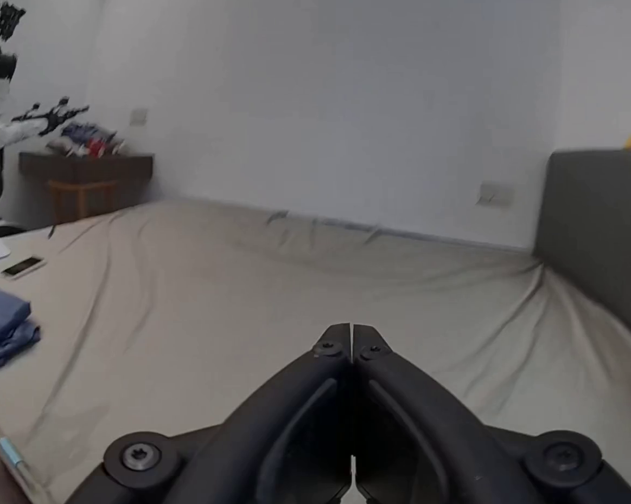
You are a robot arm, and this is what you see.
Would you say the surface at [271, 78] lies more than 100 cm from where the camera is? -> Yes
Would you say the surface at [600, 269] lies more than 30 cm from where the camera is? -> Yes
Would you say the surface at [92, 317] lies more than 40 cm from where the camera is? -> Yes
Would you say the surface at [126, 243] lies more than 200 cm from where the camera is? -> No
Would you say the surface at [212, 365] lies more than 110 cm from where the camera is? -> No
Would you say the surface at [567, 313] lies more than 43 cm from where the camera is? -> Yes
